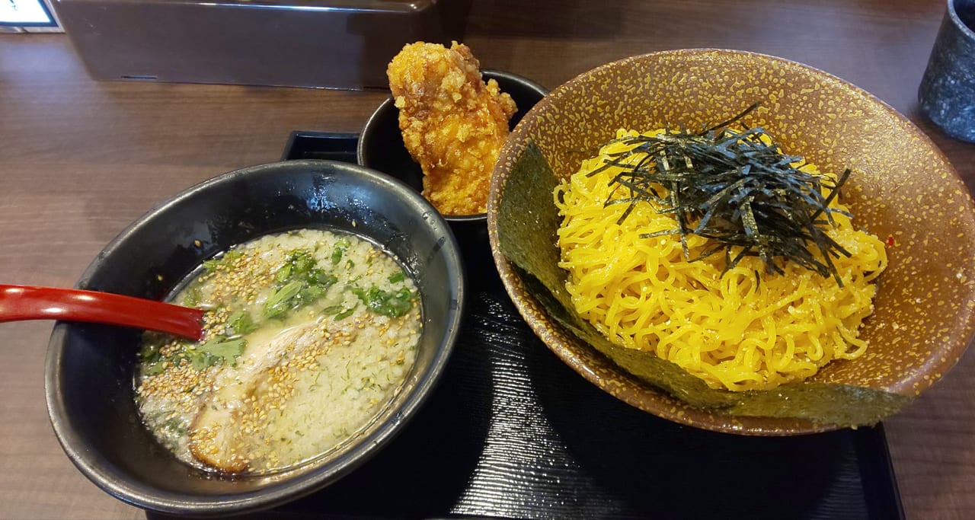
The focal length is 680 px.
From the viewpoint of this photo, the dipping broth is 303 millimetres away.
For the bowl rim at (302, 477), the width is 161 millimetres.
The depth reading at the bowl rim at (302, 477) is 243 millimetres.
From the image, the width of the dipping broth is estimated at 134 millimetres.
